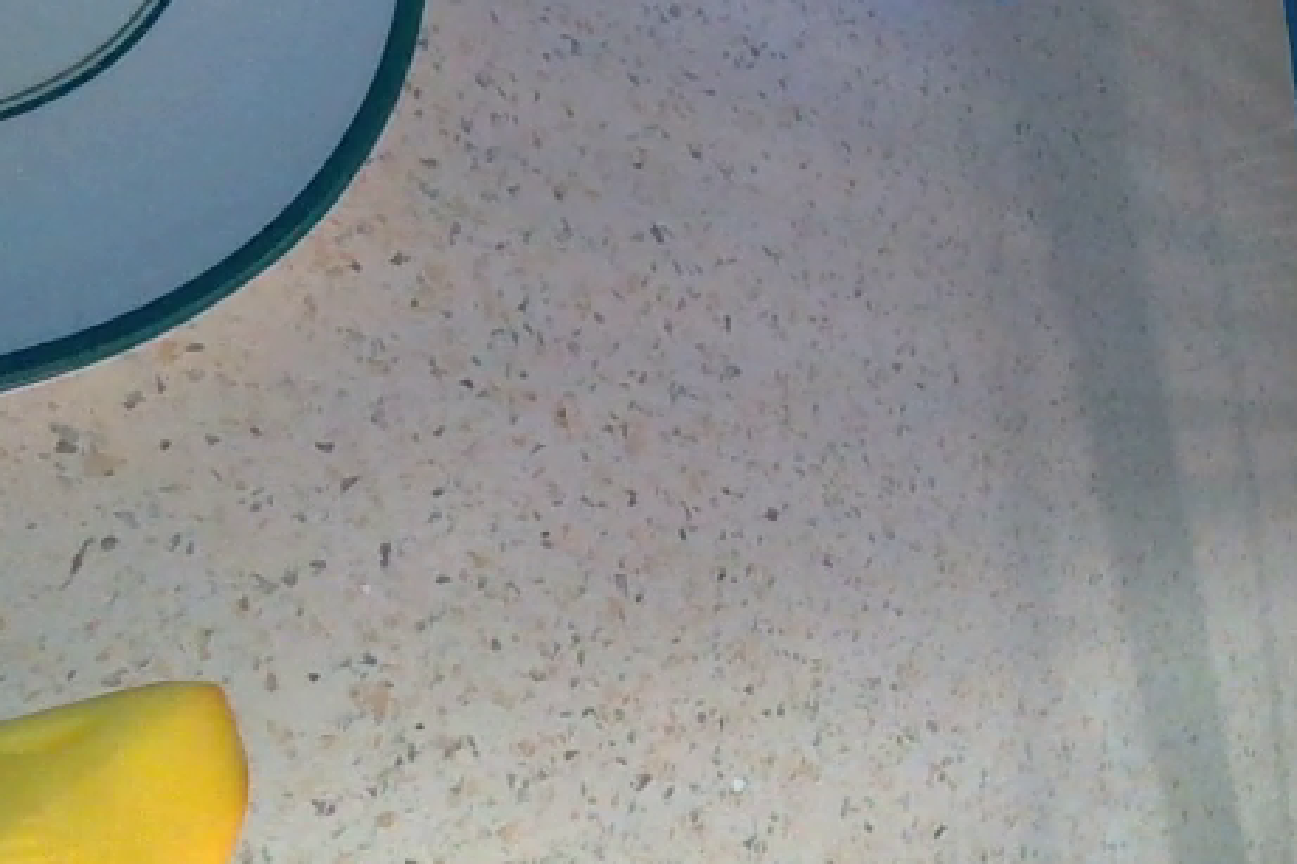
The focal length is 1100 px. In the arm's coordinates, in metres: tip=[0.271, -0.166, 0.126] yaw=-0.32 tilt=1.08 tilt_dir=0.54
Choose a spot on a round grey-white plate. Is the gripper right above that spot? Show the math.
Round grey-white plate: pixel (119, 40)
Going straight down, the gripper lands at: (201, 692)
Error right in the picture: about -0.028 m
Error up in the picture: about 0.096 m
Picture right, in the arm's axes = (cos(yaw), sin(yaw)) = (cos(-0.32), sin(-0.32)) = (0.949, -0.315)
Picture up, in the arm's axes = (-sin(yaw), cos(yaw)) = (0.315, 0.949)
Move = error right * picture right + error up * picture up = -0.028 * (0.949, -0.315) + 0.096 * (0.315, 0.949) = (0.004, 0.100) m
Target = tip + move = (0.271, -0.166) + (0.004, 0.100) = (0.275, -0.066) m
Length of the move = sqrt(0.004^2 + 0.100^2) = 0.100 m
Lined up (within 0.02 m)? 0.100 >= 0.02, so no
